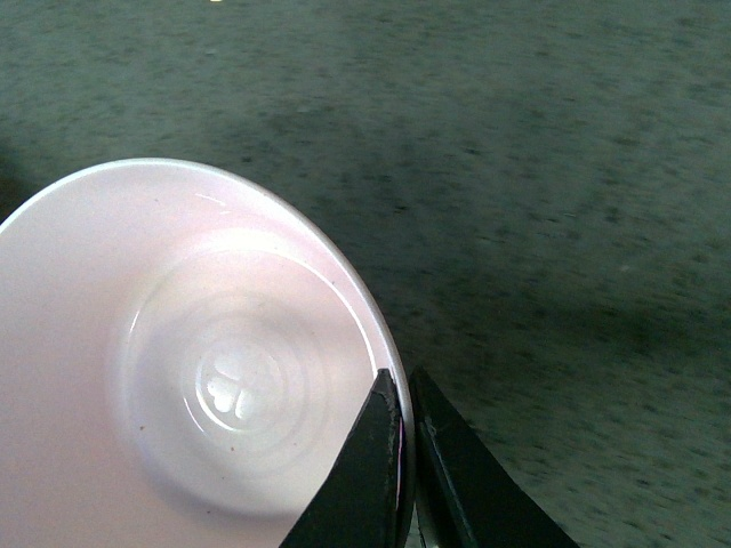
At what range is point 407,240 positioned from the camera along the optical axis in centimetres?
15.8

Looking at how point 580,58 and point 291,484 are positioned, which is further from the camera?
point 580,58

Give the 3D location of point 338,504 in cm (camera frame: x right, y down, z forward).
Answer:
(-0.4, 3.1, 6.3)

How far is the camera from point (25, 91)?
0.221 metres

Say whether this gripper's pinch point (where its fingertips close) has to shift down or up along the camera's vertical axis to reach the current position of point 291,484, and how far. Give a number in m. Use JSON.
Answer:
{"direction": "down", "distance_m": 0.037}

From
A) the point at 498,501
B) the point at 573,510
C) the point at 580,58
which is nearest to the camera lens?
the point at 498,501

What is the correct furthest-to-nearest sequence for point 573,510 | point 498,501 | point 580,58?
point 580,58 > point 573,510 > point 498,501

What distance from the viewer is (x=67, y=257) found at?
0.417ft

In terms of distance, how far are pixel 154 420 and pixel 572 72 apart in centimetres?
18.2

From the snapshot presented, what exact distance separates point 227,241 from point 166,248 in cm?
1.9

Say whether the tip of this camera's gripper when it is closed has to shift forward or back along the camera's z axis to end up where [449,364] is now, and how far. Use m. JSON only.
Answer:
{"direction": "forward", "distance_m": 0.045}

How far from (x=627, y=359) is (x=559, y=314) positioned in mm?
23

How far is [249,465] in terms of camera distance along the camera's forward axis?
136mm

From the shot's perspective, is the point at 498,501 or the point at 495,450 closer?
the point at 498,501

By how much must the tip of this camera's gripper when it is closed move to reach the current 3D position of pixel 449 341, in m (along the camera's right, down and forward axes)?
(0.019, -0.002, 0.046)

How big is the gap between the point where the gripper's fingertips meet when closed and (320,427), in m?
0.043

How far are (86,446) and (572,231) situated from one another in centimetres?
16.8

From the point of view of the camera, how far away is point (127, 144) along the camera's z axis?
0.198 metres

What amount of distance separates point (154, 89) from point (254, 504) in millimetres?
176

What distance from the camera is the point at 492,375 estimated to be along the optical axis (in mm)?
143

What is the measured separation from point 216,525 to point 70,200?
0.101 meters

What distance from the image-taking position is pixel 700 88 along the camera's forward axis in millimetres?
142

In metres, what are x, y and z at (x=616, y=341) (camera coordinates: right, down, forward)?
(0.075, 0.019, 0.136)

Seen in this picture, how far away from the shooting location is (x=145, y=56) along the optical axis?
8.08 inches

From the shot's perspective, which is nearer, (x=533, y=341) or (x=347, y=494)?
(x=347, y=494)

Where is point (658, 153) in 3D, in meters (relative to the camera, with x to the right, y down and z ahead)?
(0.092, -0.040, 0.142)

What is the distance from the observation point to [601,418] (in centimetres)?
13.3
